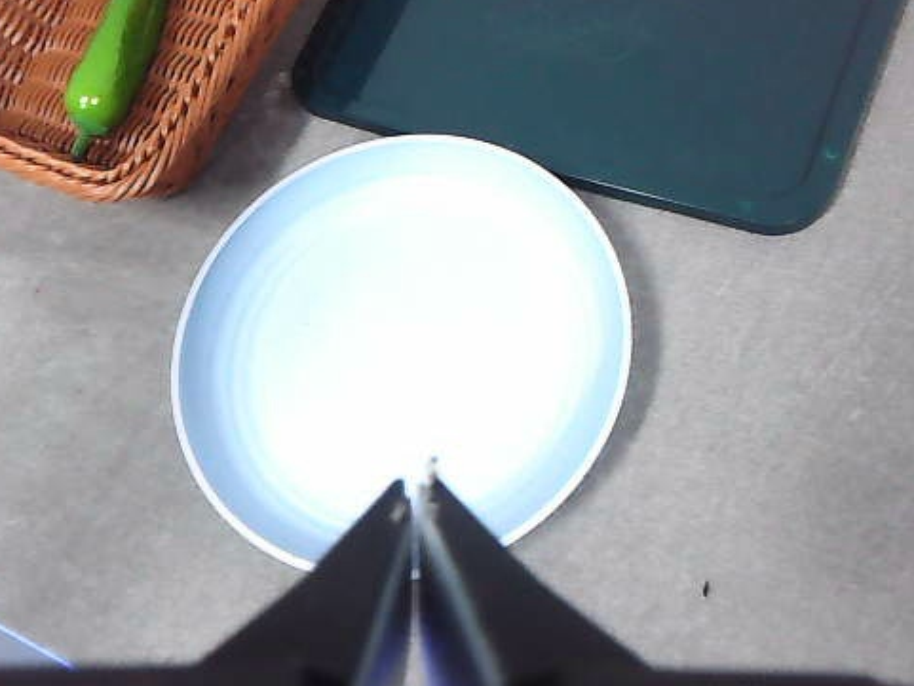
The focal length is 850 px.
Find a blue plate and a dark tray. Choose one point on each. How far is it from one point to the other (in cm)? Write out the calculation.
Blue plate: pixel (401, 341), depth ~ 38.4 cm
Dark tray: pixel (610, 42), depth ~ 41.1 cm
Difference across the image ~ 17.4 cm
Depth difference = 41.1 - 38.4 = 2.7 cm
Total distance = sqrt(difference across the image**2 + depth difference**2) = sqrt(17.4**2 + 2.7**2) = 17.6 cm
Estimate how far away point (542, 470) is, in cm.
34.2
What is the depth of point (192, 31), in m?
0.459
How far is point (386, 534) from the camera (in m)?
0.107
